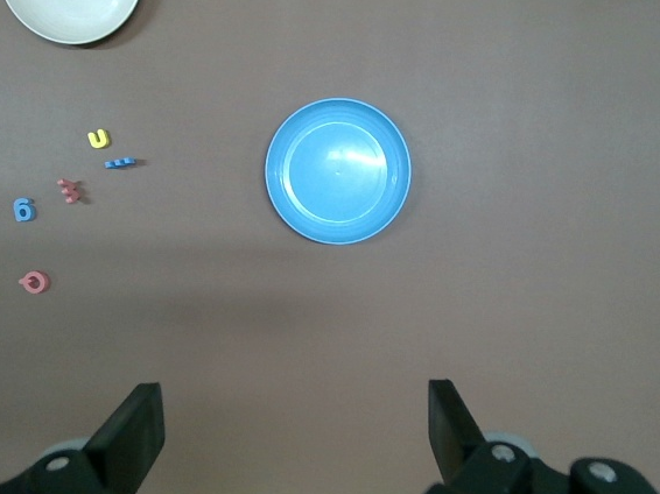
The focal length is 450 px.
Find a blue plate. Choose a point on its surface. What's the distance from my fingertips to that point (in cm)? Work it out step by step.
Where the fingertips would meet: at (296, 387), depth ≈ 16.4 cm
Blue plate: at (338, 171), depth ≈ 63.0 cm
Ahead = object depth − fingertip depth = 63.0 − 16.4 = 46.6 cm
Right of the fingertips ≈ 2.8 cm
Down from the fingertips ≈ -13.1 cm
Distance = √(ahead² + right² + down²) = √(46.6² + 2.8² + (-13.1)²) = 48.5 cm
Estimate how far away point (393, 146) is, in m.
0.616
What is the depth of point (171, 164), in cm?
63.9
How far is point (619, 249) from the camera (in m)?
0.631
